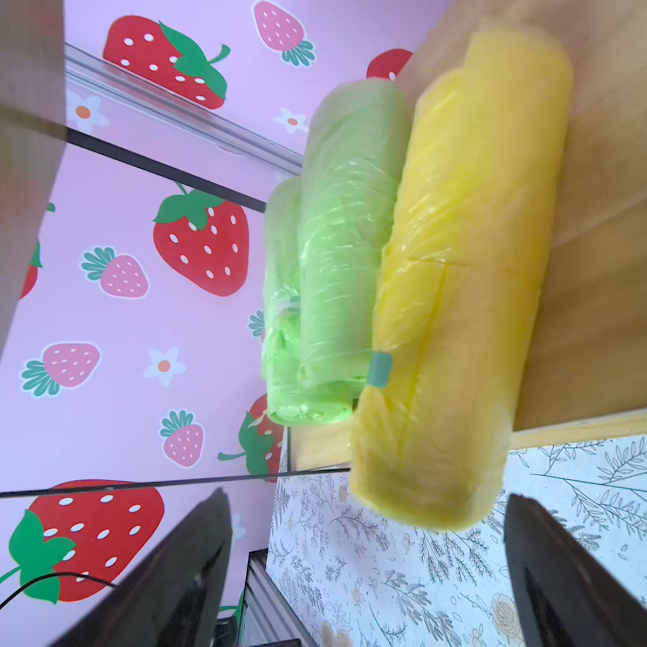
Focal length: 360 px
For the jaws to reach the teal sticker, they need to travel 5 millimetres to the right, 28 millimetres up and 31 millimetres forward.
The up/down move of the end effector in its own frame that lines it up with the yellow plastic roll at pixel (468, 246) is 58 millimetres up.
My fingers reach the green roll at pixel (360, 119) once I move 2 millimetres to the left, 89 millimetres up and 120 millimetres forward.
With the gripper as reference, the yellow plastic roll at pixel (468, 246) sits to the right.
